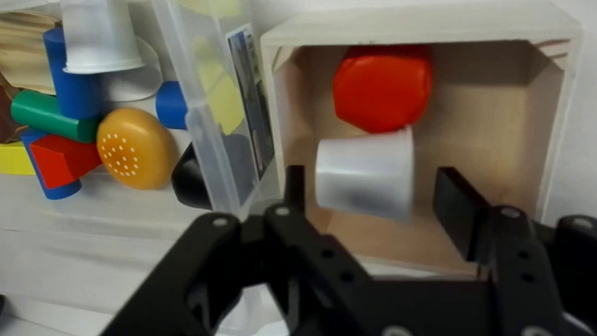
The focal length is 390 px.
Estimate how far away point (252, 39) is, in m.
0.236
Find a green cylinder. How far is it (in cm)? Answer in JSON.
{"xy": [53, 114], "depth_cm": 30.4}
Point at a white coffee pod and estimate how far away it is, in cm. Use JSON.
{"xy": [363, 175], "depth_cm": 19.9}
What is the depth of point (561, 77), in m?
0.163
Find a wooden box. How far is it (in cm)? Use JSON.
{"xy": [417, 22], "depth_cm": 18.7}
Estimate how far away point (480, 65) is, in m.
0.218
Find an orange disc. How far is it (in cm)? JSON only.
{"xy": [137, 147], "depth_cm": 29.8}
